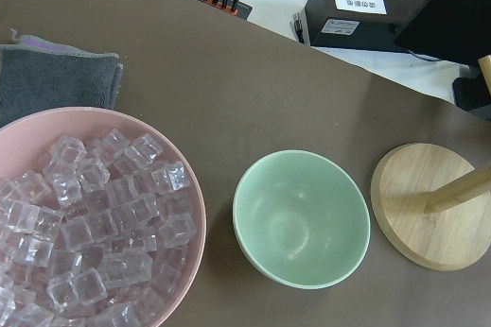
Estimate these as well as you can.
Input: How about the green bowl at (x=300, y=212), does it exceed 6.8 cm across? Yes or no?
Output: yes
